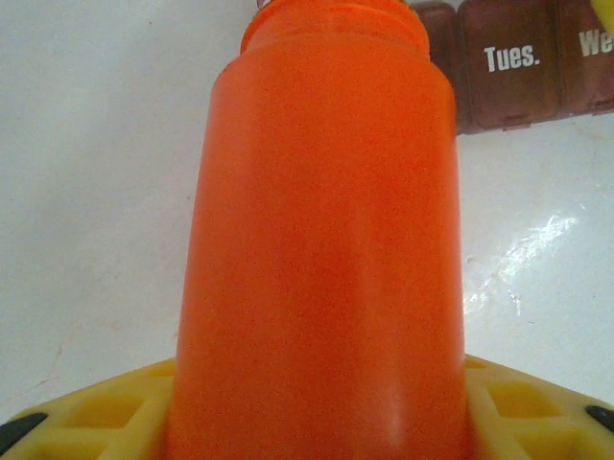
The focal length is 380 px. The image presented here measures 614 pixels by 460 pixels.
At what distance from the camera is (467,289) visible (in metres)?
0.14

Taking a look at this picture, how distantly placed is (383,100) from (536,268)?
0.11 meters

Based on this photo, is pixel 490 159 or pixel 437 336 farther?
pixel 490 159

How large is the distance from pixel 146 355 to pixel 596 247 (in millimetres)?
171

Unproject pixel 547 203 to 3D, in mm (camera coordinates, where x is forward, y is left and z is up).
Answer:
(137, -88, 9)

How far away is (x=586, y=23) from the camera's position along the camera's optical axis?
0.11m

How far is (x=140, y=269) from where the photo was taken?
0.13m

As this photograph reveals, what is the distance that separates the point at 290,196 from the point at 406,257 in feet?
0.07

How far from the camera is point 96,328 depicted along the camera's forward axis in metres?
0.14

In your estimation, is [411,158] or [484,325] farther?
[484,325]

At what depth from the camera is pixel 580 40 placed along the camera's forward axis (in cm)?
11.0

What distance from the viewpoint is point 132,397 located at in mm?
67

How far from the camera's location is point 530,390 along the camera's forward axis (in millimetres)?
67

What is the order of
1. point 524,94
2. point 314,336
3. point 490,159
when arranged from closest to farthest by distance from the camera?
point 314,336, point 524,94, point 490,159

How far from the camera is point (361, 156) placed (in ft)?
0.20

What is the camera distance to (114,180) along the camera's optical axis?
129 mm

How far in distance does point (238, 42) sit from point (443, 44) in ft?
0.22

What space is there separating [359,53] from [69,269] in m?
0.12

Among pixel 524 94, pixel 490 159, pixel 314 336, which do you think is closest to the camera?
pixel 314 336

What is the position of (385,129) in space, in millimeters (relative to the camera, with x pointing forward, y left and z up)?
(63, -13, 17)

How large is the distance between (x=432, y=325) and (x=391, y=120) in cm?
3.5

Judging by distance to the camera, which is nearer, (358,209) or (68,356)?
(358,209)

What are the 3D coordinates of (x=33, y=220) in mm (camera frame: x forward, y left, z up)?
(130, 95, 3)
